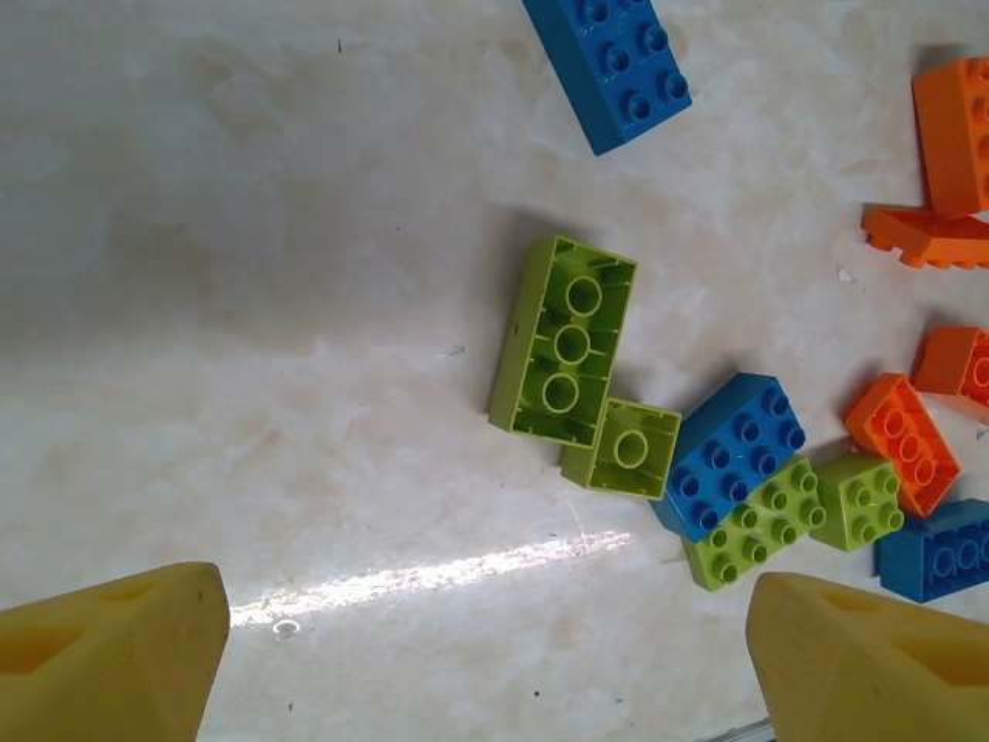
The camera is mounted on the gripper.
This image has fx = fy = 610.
- What's the lateral misalignment of the lime-green studded plastic brick located at (x=564, y=328) relative to the jaws (inches)?
- 0.9 in to the right, roughly.
- How distant is the green brick located at (x=859, y=483) from the gripper fingertips (inches)?
- The gap is 8.6 in.
- Range to the lime-green studded plastic brick located at (x=564, y=328) (inches)?
- Roughly 7.7 in from the viewpoint.
